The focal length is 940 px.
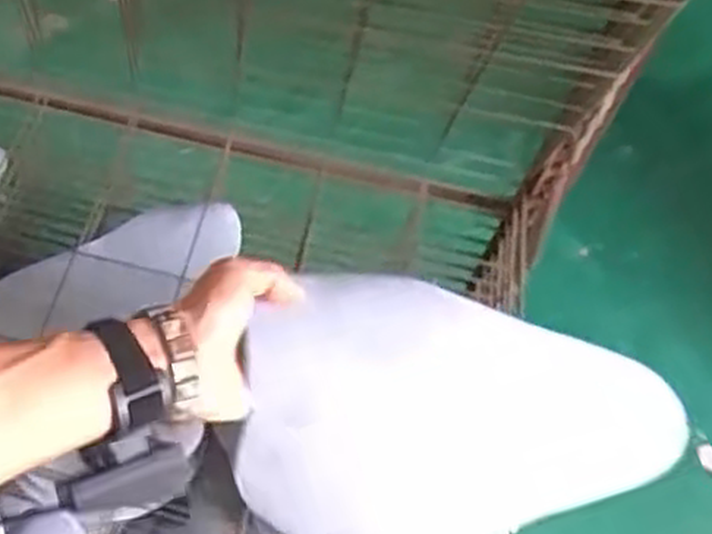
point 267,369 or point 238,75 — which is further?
point 238,75

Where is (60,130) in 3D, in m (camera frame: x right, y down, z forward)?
(-0.327, -0.151, 1.001)

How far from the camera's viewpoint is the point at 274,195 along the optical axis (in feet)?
3.330

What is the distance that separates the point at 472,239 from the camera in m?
1.051

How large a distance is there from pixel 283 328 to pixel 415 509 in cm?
15.9

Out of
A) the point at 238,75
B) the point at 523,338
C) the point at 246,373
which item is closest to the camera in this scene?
the point at 246,373

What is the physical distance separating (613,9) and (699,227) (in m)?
1.547

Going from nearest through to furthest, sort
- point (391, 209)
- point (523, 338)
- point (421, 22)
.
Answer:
point (523, 338), point (421, 22), point (391, 209)

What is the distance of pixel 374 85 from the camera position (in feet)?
2.857

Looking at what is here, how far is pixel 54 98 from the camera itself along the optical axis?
3.166 ft

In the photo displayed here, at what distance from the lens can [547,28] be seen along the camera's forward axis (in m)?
0.750

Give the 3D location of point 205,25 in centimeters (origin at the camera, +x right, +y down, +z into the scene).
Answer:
(-13.7, -22.3, 84.2)

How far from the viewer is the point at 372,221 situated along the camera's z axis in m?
1.031

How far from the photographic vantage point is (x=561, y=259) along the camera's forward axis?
1915 mm

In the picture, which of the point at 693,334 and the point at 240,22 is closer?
the point at 240,22

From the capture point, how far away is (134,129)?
0.980m

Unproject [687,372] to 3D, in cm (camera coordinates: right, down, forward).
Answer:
(57.9, 18.1, 185.4)

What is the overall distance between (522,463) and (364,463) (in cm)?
11.0

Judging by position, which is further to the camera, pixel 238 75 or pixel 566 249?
pixel 566 249

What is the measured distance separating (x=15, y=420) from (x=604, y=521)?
1.303 m

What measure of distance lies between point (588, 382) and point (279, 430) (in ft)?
0.747

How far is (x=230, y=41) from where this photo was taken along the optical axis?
857 mm

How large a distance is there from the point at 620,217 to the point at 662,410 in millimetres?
1419
